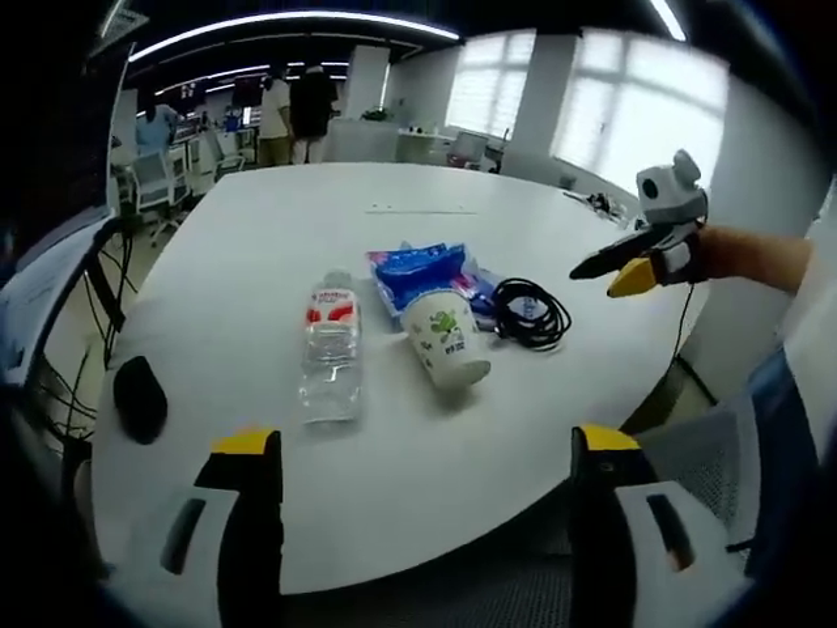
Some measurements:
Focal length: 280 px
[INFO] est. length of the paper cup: 92 millimeters
